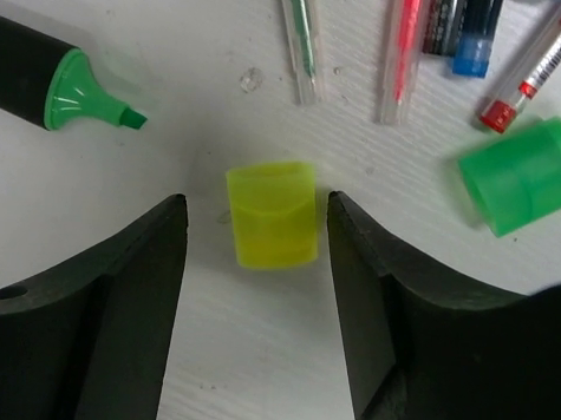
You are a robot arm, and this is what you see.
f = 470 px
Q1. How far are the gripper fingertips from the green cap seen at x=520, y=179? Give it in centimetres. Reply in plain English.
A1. That's about 7.8 centimeters.

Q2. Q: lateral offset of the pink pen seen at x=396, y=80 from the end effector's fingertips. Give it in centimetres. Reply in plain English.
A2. 4.1 centimeters right, more or less.

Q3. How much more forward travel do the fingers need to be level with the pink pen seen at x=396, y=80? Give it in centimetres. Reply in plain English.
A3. Something like 2.0 centimeters.

